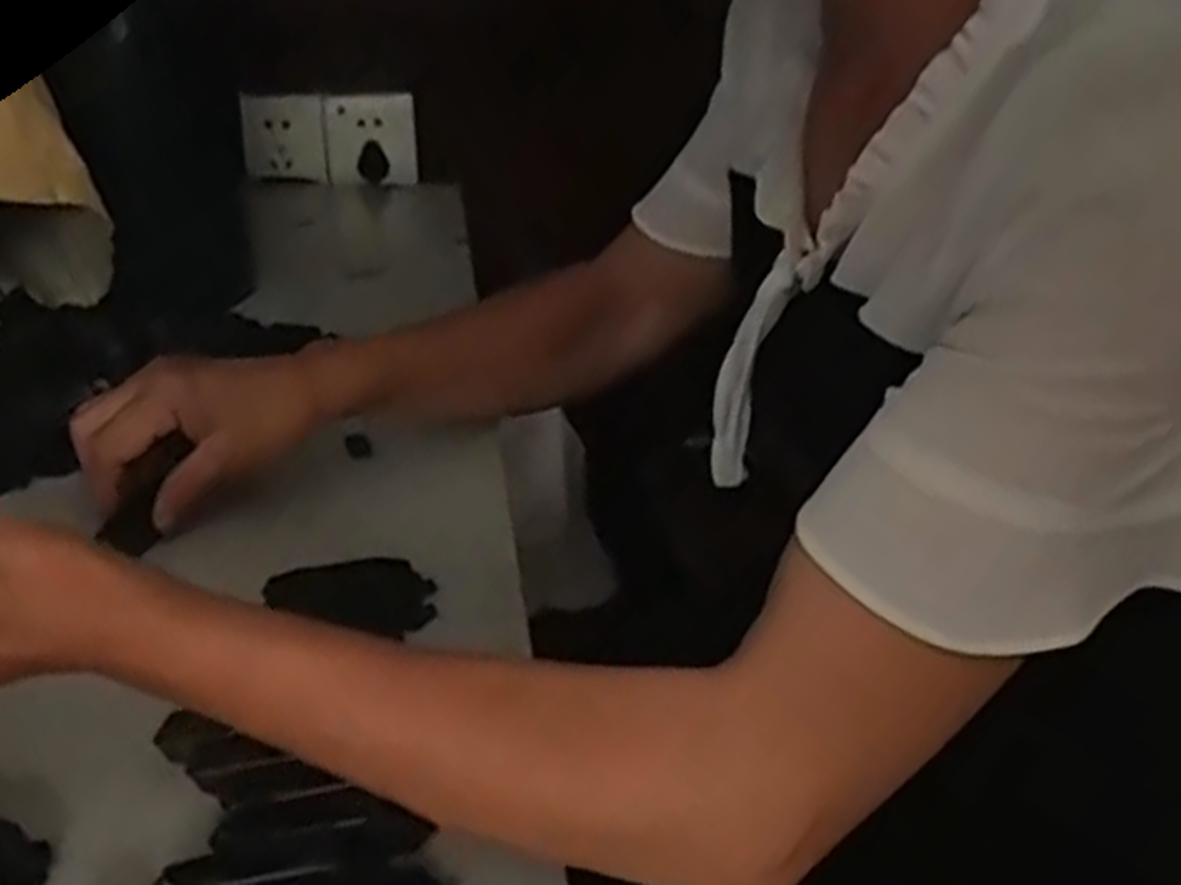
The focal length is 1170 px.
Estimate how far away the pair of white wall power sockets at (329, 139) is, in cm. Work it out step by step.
Endpoints: (242, 139), (416, 137)
Actual size ≈ 17.1 cm
Size in the image = sqrt((416 - 242)^2 + (139 - 137)^2) = 174 px
Distance = focal length * actual size / size in the image = 1170 * 17.1 / 174 = 115.0 cm
